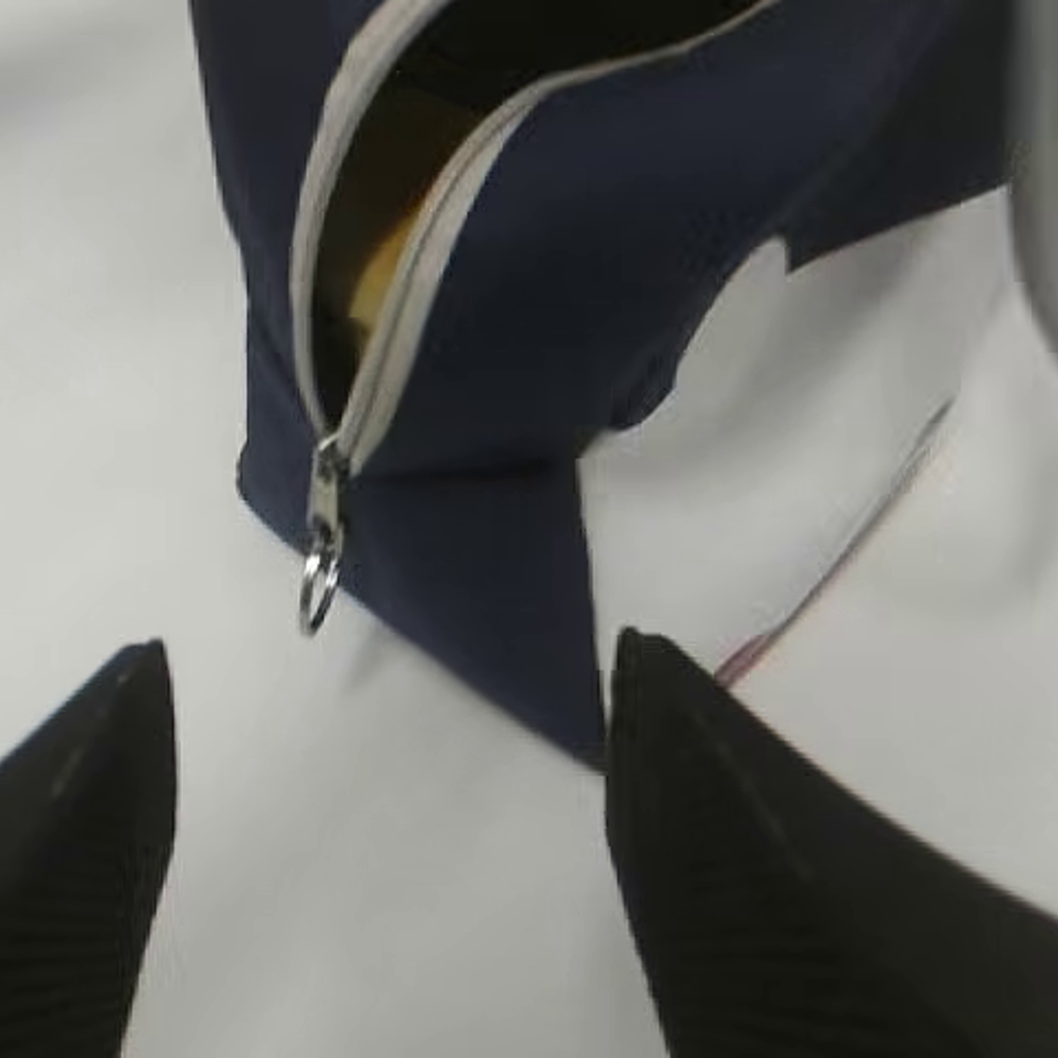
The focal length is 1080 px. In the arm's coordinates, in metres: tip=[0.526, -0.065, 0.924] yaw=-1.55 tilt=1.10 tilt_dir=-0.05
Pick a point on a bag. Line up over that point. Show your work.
Bag: at (497, 203)
Spot straight below the gripper: (291, 1024)
Gap right in the image ≈ 0.017 m
Gap up in the image ≈ 0.083 m
Image right, in the arm's axes = (cos(yaw), sin(yaw)) = (cos(-1.55), sin(-1.55)) = (0.021, -1.000)
Image up, in the arm's axes = (-sin(yaw), cos(yaw)) = (1.000, 0.021)
Move = gap right × image right + gap up × image up = 0.017 × (0.021, -1.000) + 0.083 × (1.000, 0.021) = (0.083, -0.015) m
Target = tip + move = (0.526, -0.065) + (0.083, -0.015) = (0.609, -0.080) m
Length of the move = √(0.083² + (-0.015)²) = 0.084 m
Lined up already (within 0.02 m)? 0.084 ≥ 0.02, so no
